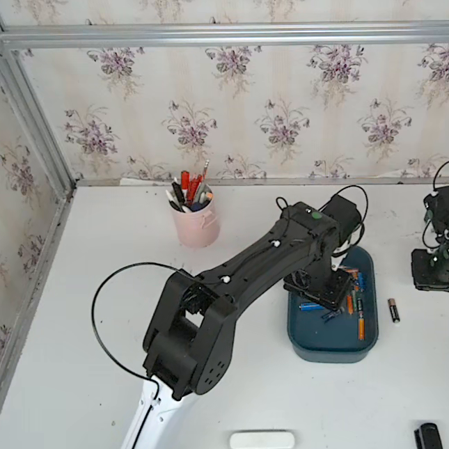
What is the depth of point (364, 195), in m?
0.88
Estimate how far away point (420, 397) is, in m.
0.90
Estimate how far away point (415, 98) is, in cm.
111.3
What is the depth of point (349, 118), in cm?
114.5
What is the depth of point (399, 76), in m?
1.08
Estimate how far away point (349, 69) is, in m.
1.06
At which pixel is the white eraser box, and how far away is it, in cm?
(253, 442), 80.9 cm
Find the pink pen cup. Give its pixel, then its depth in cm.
(202, 226), 103.9 cm
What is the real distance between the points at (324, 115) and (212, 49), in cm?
28.2
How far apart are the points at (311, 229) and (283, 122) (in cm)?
51.1
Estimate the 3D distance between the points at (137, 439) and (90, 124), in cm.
76.5
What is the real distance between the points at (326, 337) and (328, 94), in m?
0.52
